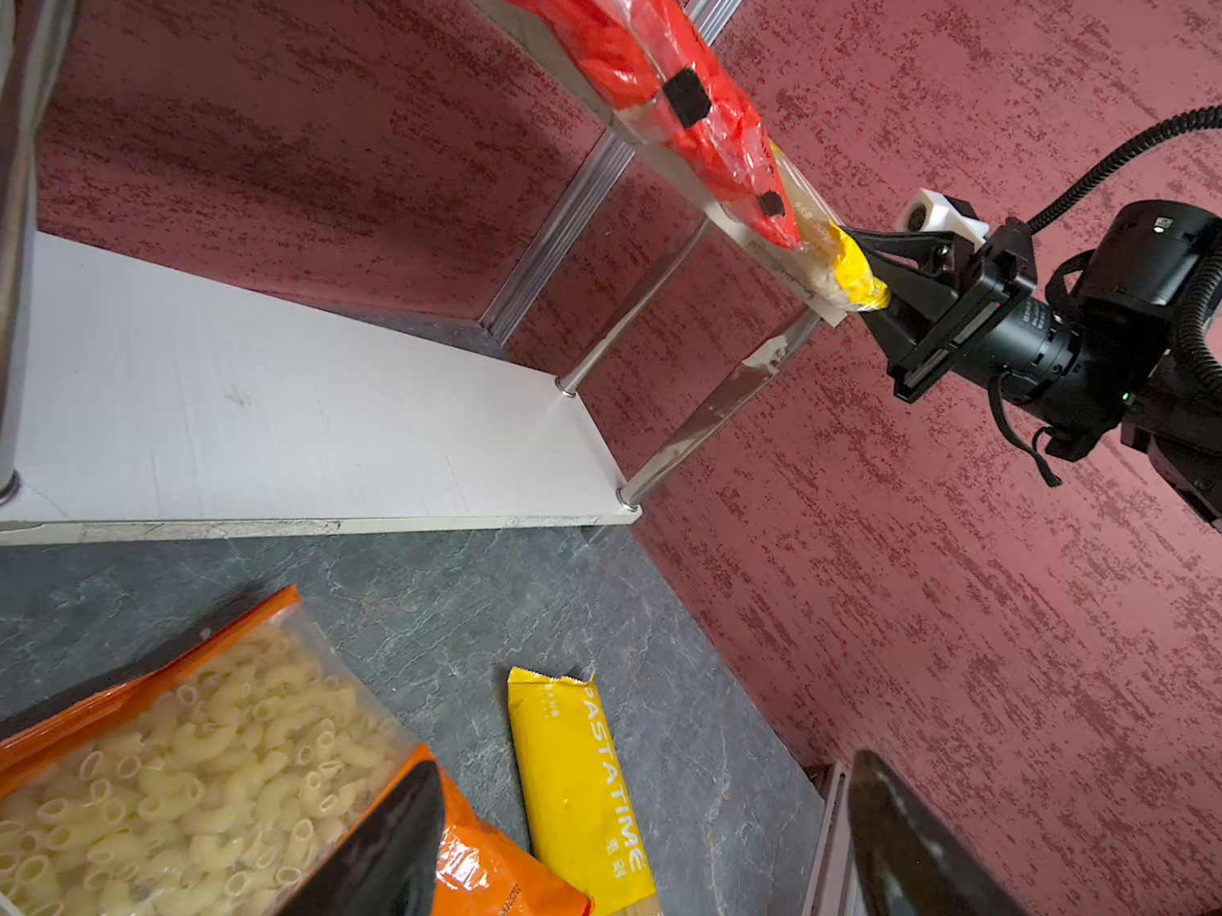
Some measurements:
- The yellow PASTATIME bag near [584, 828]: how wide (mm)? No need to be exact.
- 71 mm.
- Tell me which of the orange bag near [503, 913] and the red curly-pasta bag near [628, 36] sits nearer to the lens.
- The red curly-pasta bag.
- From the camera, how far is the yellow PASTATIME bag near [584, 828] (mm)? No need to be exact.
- 375 mm.
